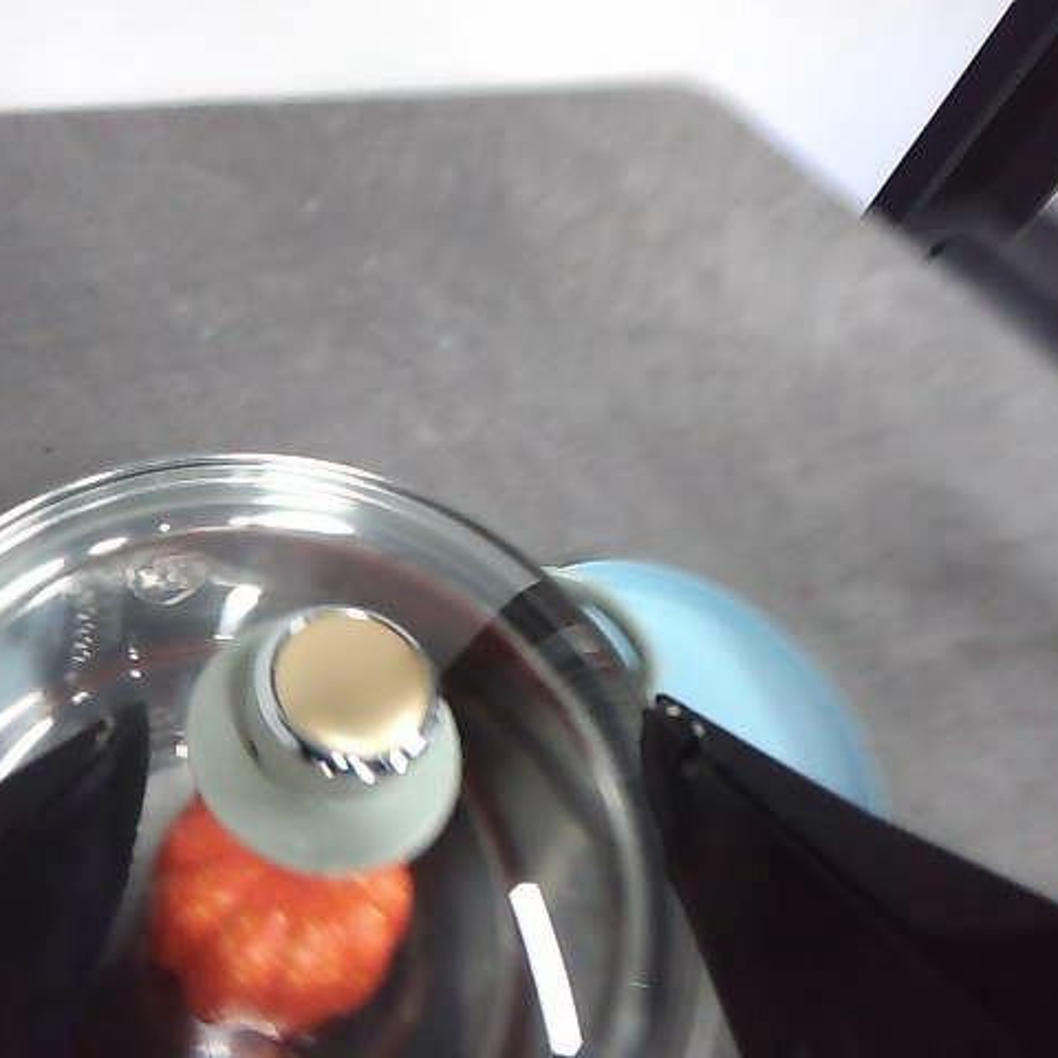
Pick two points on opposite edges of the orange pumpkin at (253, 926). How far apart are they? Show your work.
Real span ≈ 6.8 cm
Opposite edges: (155, 895), (386, 970)
Span in pixels = √((386 − 155)² + (970 − 895)²) = 243 px
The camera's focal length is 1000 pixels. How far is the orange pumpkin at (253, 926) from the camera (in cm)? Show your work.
Depth = focal length × real span / span in pixels = 1000 × 6.8 / 243 = 28.0 cm
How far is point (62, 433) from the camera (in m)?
0.509
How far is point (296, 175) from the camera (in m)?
0.723
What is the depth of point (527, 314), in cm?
69.5
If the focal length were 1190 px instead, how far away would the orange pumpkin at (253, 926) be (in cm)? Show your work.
Depth = focal length × real span / span in pixels = 1190 × 6.8 / 243 = 33.3 cm
